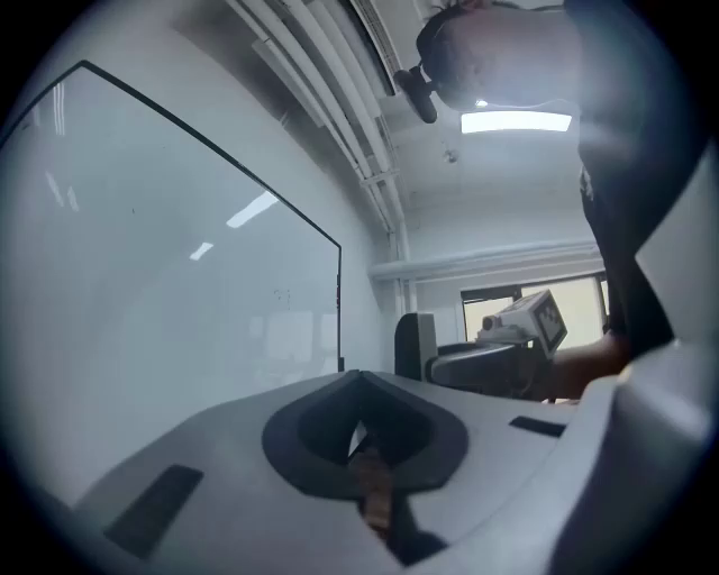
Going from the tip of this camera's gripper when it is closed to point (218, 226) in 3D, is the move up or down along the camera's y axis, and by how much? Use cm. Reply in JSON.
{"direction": "up", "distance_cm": 20.5}

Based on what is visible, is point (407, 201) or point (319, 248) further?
point (407, 201)

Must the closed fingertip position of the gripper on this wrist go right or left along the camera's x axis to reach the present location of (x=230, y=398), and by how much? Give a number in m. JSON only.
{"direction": "left", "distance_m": 0.316}

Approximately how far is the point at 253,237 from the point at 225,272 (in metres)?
0.14

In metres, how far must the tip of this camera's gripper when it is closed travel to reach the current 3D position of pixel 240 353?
0.41

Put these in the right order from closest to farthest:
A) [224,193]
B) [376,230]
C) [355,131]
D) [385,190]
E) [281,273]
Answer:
[224,193] → [281,273] → [355,131] → [385,190] → [376,230]

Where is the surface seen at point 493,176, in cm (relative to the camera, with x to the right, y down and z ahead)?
(206.9, -172.4, 195.3)

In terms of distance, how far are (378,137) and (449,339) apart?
248.7 cm

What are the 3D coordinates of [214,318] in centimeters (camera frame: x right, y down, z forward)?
(-33.1, 7.0, 31.0)

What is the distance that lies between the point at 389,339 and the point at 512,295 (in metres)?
2.01

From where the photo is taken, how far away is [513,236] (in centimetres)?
194.3

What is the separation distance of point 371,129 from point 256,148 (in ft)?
3.03

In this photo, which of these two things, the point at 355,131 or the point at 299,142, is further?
the point at 355,131

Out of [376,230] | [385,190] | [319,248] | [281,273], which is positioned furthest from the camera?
[376,230]

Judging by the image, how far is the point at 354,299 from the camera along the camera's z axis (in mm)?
1720

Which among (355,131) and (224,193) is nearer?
(224,193)

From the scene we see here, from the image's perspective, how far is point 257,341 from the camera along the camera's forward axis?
0.41 meters

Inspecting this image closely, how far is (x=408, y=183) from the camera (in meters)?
2.35

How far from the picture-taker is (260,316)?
42.8 cm

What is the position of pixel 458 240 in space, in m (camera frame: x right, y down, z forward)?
(1.418, -0.673, 2.205)

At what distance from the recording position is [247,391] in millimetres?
346

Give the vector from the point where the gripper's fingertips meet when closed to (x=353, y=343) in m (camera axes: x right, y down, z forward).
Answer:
(-0.078, 0.480, 1.460)

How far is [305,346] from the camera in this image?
574 mm

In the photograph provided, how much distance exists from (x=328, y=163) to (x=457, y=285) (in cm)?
226.6

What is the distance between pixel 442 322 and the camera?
2.20m

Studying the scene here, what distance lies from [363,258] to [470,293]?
1615 millimetres

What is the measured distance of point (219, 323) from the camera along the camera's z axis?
0.32m
